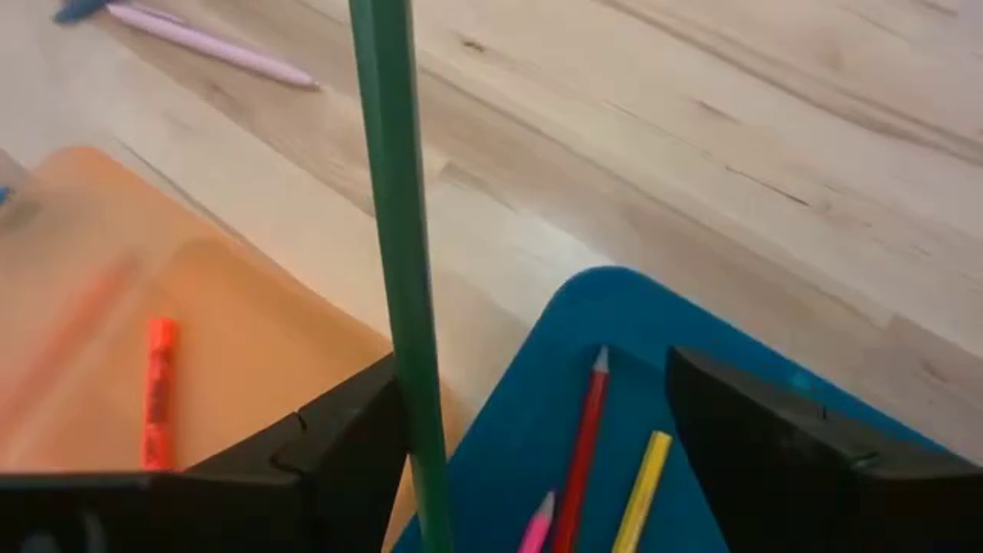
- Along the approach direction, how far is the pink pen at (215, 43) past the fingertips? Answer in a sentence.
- Ignoring sideways offset, the pink pen at (215, 43) is ahead of the fingertips along the gripper's pointing direction by 8 inches.
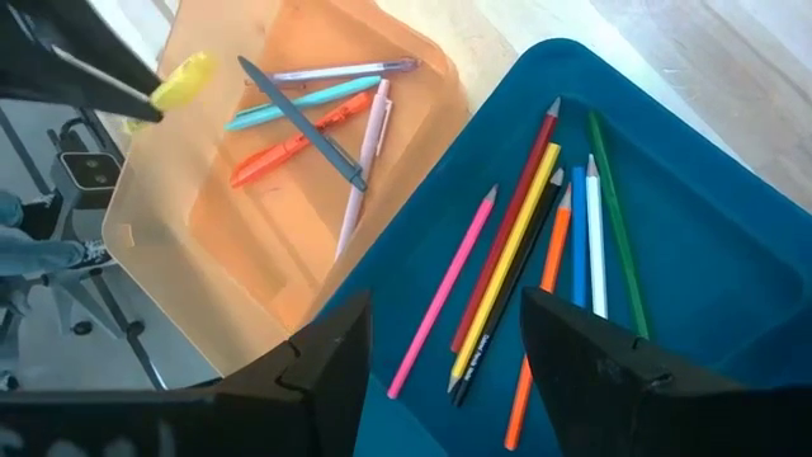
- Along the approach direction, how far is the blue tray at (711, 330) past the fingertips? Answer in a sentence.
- Ignoring sideways offset, the blue tray at (711, 330) is ahead of the fingertips along the gripper's pointing direction by 4 inches.
